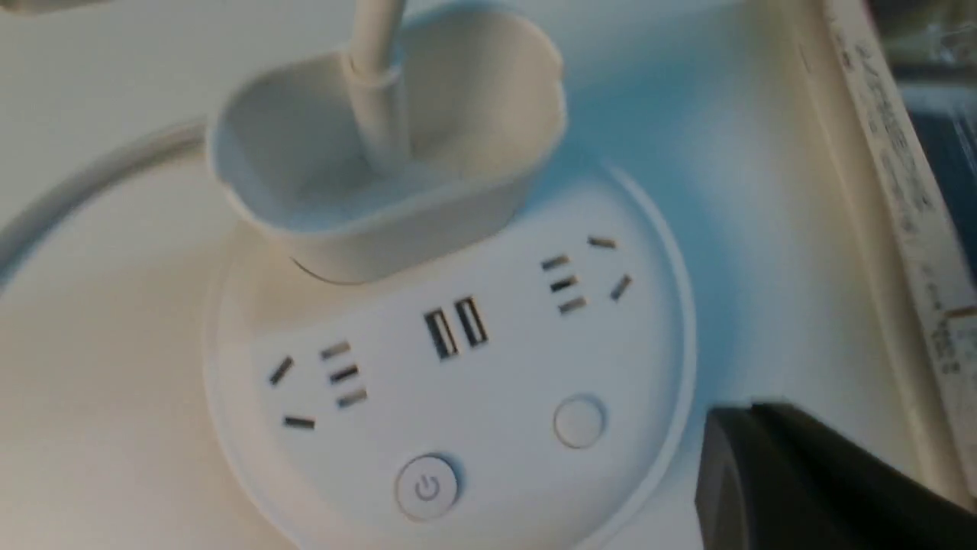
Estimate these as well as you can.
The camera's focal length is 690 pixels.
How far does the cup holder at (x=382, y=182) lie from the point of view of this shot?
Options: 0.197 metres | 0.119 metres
0.197 metres
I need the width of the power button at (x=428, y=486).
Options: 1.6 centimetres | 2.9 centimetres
1.6 centimetres
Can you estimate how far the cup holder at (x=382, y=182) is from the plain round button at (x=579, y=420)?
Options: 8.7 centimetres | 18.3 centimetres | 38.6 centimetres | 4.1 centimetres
8.7 centimetres
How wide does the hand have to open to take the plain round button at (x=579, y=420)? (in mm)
14 millimetres
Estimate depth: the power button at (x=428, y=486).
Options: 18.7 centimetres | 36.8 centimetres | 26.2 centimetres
18.7 centimetres
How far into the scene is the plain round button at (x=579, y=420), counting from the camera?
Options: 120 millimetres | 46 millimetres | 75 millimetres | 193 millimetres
193 millimetres
